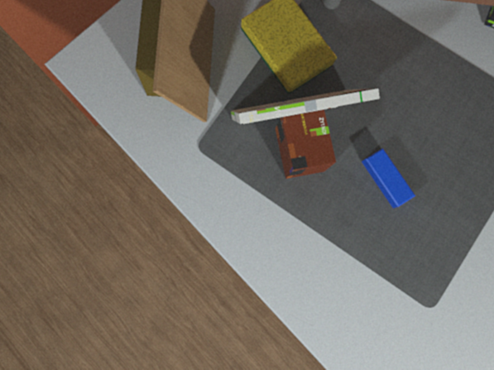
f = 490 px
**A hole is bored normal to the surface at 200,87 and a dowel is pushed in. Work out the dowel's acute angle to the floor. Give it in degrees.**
25

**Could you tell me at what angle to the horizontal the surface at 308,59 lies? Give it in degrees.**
0

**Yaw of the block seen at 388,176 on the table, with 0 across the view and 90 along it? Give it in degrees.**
58

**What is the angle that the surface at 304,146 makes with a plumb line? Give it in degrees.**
90

